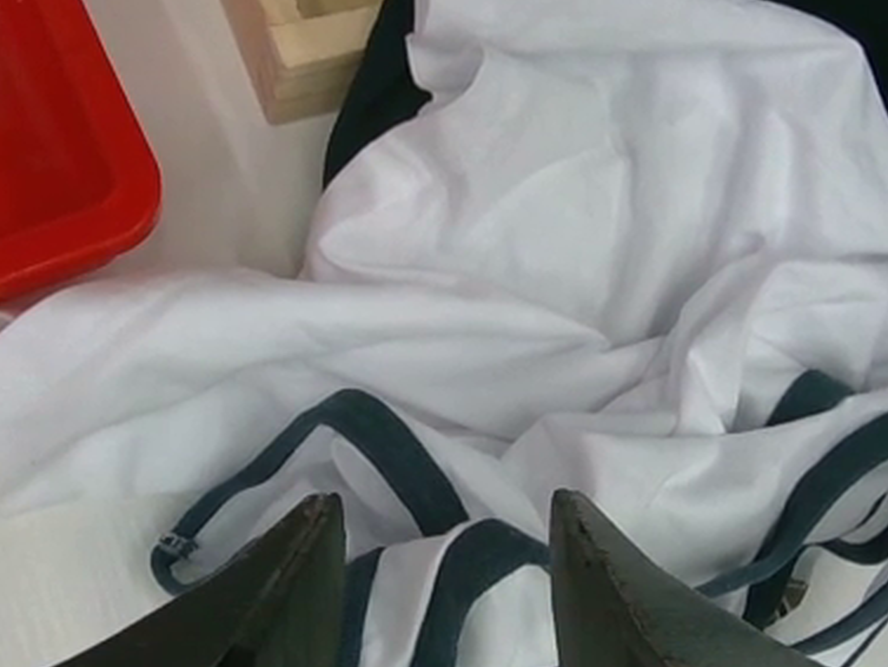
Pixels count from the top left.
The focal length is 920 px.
the white cloth at (644, 218) side-to-side offset ... Right by 3 in.
fingertip plane to the white cloth at (644, 218) ... 7 in.
